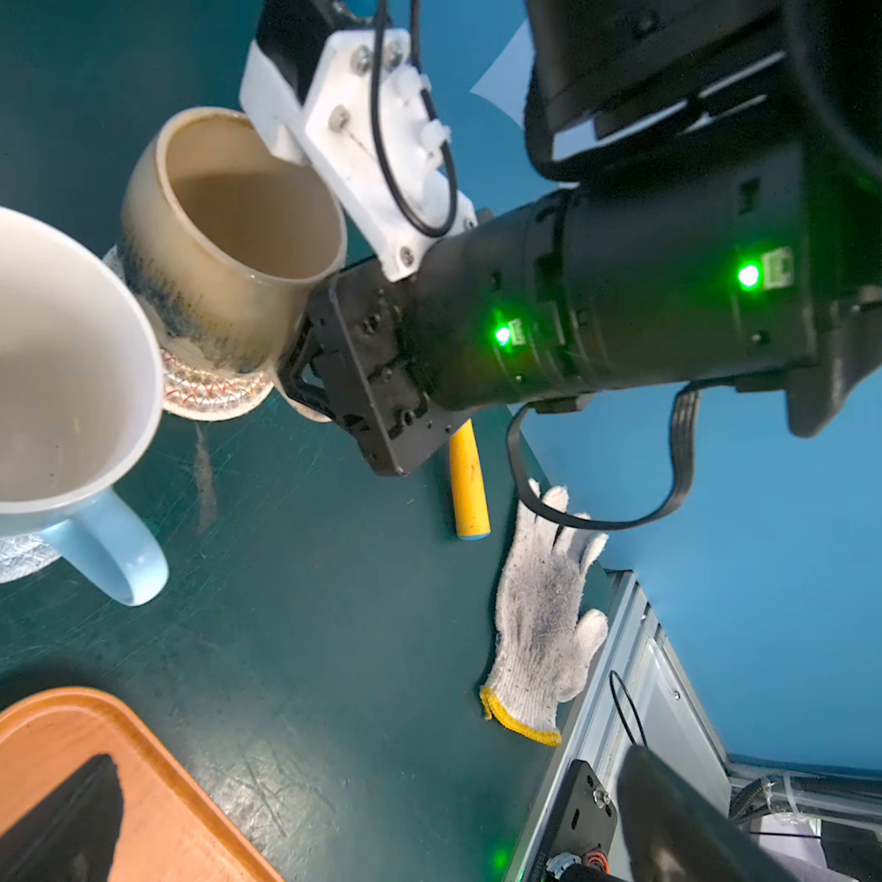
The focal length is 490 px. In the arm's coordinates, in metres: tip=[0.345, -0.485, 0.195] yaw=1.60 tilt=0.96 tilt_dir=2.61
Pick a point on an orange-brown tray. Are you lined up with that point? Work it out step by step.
Orange-brown tray: pixel (16, 763)
Spot straight below the gripper: (131, 698)
Error right in the image ≈ -0.041 m
Error up in the image ≈ -0.020 m
Image right, in the arm's axes = (cos(yaw), sin(yaw)) = (cos(1.60), sin(1.60)) = (-0.029, 1.000)
Image up, in the arm's axes = (-sin(yaw), cos(yaw)) = (-1.000, -0.029)
Move = error right · image right + error up · image up = -0.041 · (-0.029, 1.000) + (-0.020) · (-1.000, -0.029) = (0.021, -0.040) m
Target = tip + move = (0.345, -0.485) + (0.021, -0.040) = (0.366, -0.525) m
Distance to move = √(0.021² + (-0.040)²) = 0.045 m
Lined up (within 0.02 m)? 0.045 ≥ 0.02, so no
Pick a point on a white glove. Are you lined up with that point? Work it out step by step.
White glove: pixel (544, 611)
Spot straight below the gripper: (131, 698)
Error right in the image ≈ 0.317 m
Error up in the image ≈ 0.045 m
Image right, in the arm's axes = (cos(yaw), sin(yaw)) = (cos(1.60), sin(1.60)) = (-0.029, 1.000)
Image up, in the arm's axes = (-sin(yaw), cos(yaw)) = (-1.000, -0.029)
Move = error right · image right + error up · image up = 0.317 · (-0.029, 1.000) + 0.045 · (-1.000, -0.029) = (-0.054, 0.316) m
Target = tip + move = (0.345, -0.485) + (-0.054, 0.316) = (0.291, -0.169) m
Distance to move = √((-0.054)² + 0.316²) = 0.321 m
Lined up (within 0.02 m)? 0.321 ≥ 0.02, so no
